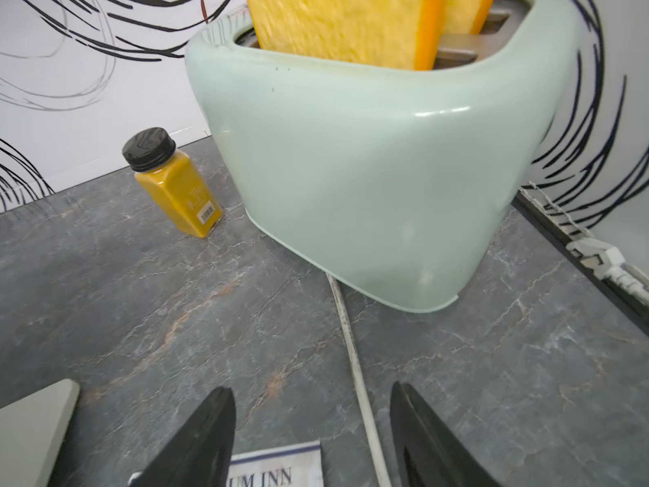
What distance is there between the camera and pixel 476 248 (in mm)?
163

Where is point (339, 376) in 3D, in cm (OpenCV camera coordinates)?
(1.1, 9.4, 20.8)

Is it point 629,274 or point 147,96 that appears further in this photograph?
point 147,96

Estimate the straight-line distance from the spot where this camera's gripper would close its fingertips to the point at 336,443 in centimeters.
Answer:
11.8

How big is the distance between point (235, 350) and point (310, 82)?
20.0 centimetres

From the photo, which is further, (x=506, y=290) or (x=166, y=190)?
(x=166, y=190)

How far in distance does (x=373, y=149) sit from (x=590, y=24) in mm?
239

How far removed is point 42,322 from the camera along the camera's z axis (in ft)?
0.907

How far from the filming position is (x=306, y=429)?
0.192m

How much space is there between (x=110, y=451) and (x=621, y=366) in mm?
365

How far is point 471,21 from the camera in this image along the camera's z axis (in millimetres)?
130

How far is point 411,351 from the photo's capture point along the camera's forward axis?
0.209 meters

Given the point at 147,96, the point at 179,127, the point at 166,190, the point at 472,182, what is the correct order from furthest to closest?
the point at 179,127 → the point at 147,96 → the point at 166,190 → the point at 472,182

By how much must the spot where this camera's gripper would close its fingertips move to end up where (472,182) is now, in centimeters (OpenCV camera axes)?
(6.6, -7.4, 2.1)

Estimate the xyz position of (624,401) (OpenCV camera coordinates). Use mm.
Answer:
(184, 91, 178)

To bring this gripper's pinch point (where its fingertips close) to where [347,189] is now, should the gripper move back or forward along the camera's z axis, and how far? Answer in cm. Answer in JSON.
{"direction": "forward", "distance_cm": 5.2}

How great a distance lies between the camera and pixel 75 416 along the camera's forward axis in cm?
21.9

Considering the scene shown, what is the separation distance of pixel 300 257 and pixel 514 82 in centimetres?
18.4

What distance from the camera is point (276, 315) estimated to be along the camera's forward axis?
0.794ft

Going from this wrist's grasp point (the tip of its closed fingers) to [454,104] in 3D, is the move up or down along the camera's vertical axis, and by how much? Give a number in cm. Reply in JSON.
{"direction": "up", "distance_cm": 9.7}

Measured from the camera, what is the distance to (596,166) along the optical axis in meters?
0.247

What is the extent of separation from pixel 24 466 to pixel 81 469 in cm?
5.2

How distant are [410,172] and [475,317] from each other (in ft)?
0.490

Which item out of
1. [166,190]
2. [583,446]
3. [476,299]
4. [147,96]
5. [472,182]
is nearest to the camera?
[472,182]

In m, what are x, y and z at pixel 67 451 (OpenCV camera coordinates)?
(-0.203, 0.153, 0.205)

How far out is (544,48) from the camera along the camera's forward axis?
4.25 inches

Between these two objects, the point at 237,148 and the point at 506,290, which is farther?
the point at 506,290
